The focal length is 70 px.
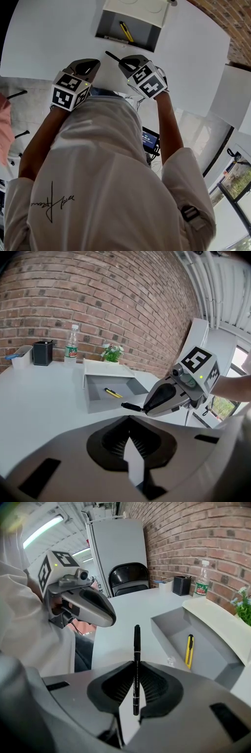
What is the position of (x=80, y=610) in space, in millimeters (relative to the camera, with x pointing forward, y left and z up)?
(113, 75, 28)

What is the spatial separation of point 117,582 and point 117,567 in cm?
15.8

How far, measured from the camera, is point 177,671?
0.058 meters

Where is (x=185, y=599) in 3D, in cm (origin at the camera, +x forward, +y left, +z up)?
(33.9, -35.6, 17.2)

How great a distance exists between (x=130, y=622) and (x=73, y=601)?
22.0 cm

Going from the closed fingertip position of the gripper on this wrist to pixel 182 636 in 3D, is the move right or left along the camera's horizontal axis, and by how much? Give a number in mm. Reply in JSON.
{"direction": "right", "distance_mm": 156}

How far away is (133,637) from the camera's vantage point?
9.31 inches

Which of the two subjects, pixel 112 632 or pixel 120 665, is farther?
pixel 112 632

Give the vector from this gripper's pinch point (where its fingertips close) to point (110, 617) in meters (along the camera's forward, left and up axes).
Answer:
(0.021, 0.038, 0.066)

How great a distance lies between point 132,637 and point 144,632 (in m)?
0.041

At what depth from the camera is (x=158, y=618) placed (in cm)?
20.0

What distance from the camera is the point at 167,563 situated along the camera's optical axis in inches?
17.38

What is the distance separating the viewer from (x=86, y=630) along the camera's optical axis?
101.5 cm

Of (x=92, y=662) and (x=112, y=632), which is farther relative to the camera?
(x=112, y=632)

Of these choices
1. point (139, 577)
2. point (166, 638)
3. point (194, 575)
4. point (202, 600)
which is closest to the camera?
point (166, 638)

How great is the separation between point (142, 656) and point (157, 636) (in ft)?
0.226

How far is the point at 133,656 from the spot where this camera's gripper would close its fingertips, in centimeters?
8.9

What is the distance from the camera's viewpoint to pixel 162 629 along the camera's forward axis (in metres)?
0.219

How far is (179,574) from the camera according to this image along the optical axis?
15.38 inches

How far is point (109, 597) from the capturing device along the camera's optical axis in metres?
0.829

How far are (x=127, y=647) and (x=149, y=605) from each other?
0.256m

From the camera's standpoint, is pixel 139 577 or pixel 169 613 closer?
pixel 169 613

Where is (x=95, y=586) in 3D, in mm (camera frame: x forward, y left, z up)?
(879, 414, 532)

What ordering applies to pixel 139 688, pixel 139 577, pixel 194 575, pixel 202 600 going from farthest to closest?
1. pixel 139 577
2. pixel 194 575
3. pixel 202 600
4. pixel 139 688

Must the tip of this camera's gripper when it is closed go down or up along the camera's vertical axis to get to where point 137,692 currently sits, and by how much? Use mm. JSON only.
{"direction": "down", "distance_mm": 56}

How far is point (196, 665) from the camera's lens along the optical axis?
0.114 metres

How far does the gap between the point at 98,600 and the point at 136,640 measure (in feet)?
0.378
